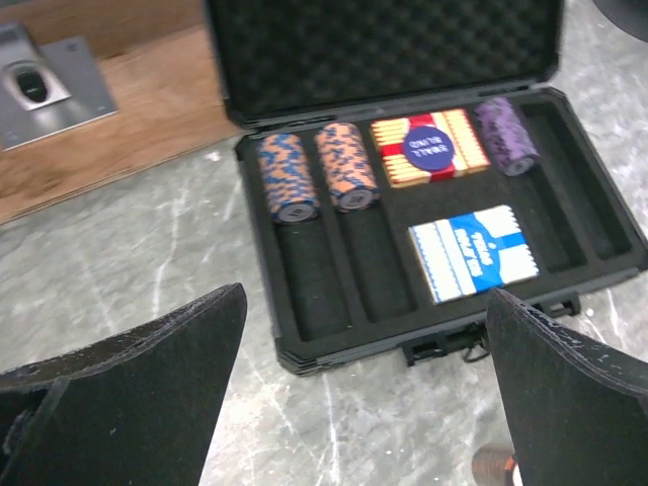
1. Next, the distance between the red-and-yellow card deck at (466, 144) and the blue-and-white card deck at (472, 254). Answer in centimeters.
About 10.9 cm.
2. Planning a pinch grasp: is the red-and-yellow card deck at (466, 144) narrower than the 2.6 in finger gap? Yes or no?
No.
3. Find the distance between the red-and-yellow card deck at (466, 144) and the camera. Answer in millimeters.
Depth: 395 mm.
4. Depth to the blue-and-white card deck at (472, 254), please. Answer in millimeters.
350 mm, roughly.
